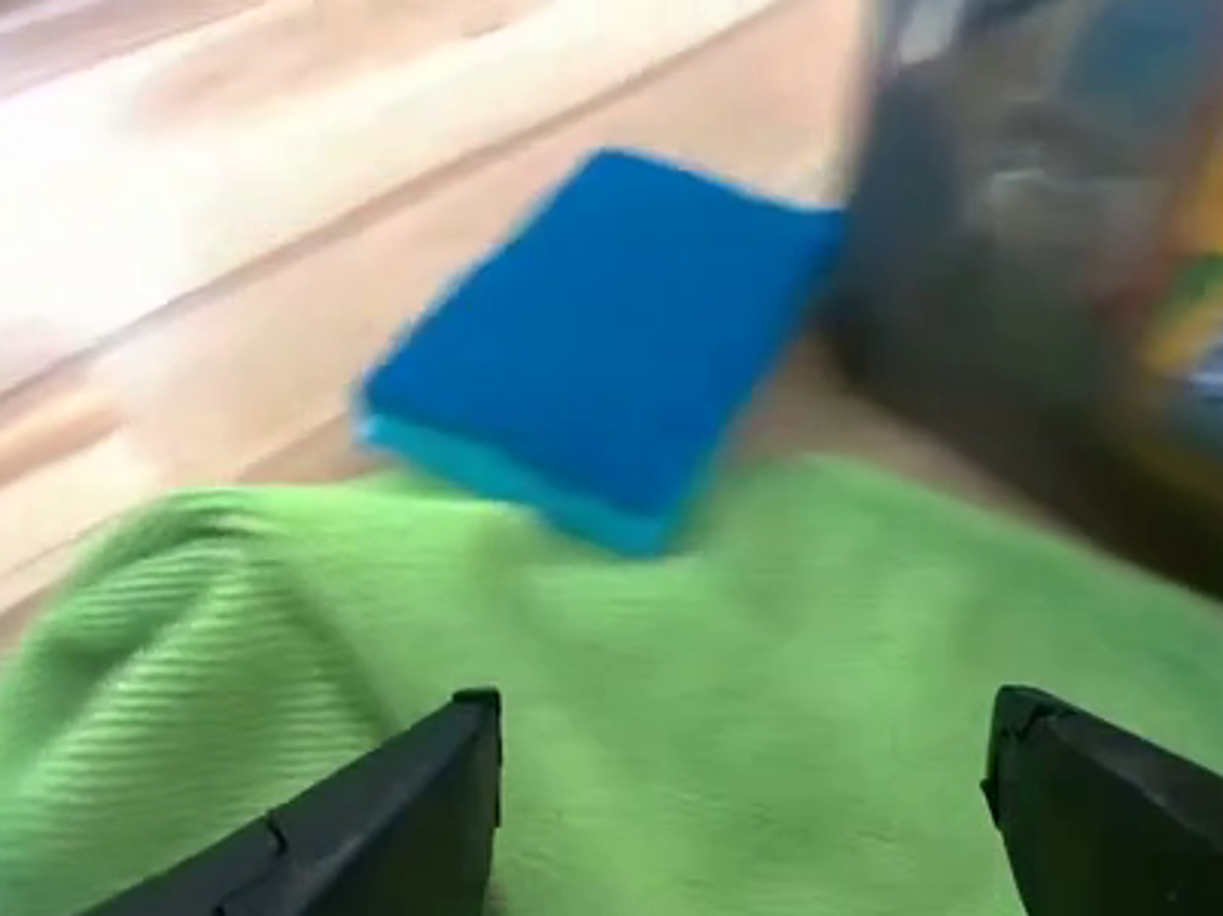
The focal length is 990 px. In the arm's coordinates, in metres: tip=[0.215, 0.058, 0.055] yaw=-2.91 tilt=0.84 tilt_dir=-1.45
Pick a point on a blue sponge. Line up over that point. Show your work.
Blue sponge: at (603, 339)
Going straight down, the gripper lands at: (693, 829)
Offset right in the image ≈ -0.016 m
Offset up in the image ≈ 0.096 m
Image right, in the arm's axes = (cos(yaw), sin(yaw)) = (cos(-2.91), sin(-2.91)) = (-0.973, -0.230)
Image up, in the arm's axes = (-sin(yaw), cos(yaw)) = (0.230, -0.973)
Move = offset right × image right + offset up × image up = -0.016 × (-0.973, -0.230) + 0.096 × (0.230, -0.973) = (0.038, -0.090) m
Goal = tip + move = (0.215, 0.058) + (0.038, -0.090) = (0.253, -0.032) m
Distance to move = √(0.038² + (-0.090)²) = 0.098 m
Lined up to begin with (within 0.02 m)? 0.098 ≥ 0.02, so no
